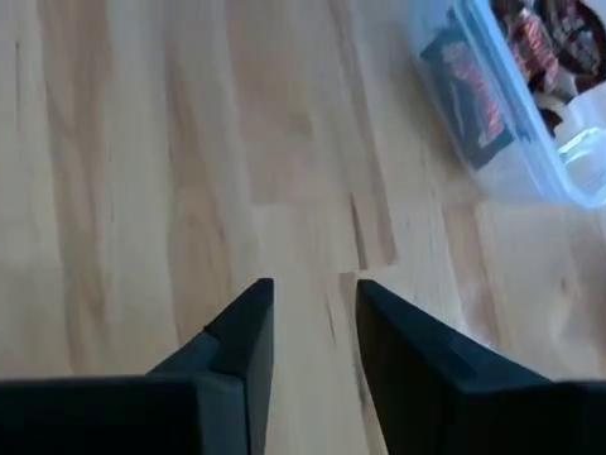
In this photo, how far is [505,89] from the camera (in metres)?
0.22

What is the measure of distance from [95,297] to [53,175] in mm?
55

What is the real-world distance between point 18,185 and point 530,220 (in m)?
0.32

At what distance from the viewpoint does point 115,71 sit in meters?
0.19

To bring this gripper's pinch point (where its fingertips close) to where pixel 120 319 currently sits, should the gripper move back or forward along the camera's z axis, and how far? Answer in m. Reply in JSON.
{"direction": "forward", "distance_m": 0.062}

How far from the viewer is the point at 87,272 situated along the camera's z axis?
6.66 inches

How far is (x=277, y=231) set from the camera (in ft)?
0.70

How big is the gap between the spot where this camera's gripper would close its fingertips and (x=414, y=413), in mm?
43

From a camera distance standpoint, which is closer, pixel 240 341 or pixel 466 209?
pixel 240 341

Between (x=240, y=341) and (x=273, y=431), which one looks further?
(x=273, y=431)

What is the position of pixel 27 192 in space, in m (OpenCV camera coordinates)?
(-0.115, -0.014, 0.164)

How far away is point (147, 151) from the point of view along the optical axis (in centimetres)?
18.9

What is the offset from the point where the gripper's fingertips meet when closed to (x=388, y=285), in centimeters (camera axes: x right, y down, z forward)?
(4.3, 1.4, 13.0)

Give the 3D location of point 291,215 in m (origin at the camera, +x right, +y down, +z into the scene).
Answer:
(-0.007, -0.006, 0.219)

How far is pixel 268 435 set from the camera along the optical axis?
19.2 cm

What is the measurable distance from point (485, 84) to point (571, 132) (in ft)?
0.55

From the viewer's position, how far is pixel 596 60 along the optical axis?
0.33m

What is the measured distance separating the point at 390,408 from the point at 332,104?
19.7cm

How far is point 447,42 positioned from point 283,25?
0.10 metres

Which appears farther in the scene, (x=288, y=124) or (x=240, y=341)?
(x=288, y=124)

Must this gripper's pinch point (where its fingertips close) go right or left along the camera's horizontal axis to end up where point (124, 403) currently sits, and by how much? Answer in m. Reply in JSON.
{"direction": "left", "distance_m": 0.022}

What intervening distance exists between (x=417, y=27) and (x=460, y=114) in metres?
0.07

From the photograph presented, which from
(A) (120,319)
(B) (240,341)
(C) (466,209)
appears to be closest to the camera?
(B) (240,341)

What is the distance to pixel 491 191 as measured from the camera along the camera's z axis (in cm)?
28.9

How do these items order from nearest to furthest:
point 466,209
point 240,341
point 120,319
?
point 240,341 → point 120,319 → point 466,209

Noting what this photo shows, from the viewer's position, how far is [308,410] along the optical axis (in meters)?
0.20

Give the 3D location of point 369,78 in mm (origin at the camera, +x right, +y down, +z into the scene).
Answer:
(42, -95, 262)
